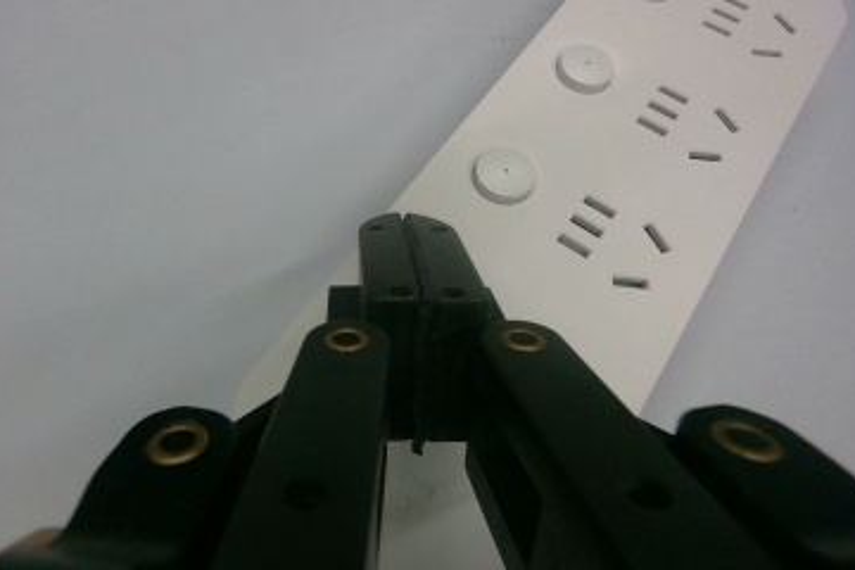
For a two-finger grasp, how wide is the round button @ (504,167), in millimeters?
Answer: 15mm
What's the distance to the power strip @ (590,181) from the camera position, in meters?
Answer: 0.128m
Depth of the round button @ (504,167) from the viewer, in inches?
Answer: 5.0in
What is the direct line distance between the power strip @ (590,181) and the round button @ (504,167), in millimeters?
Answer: 22mm
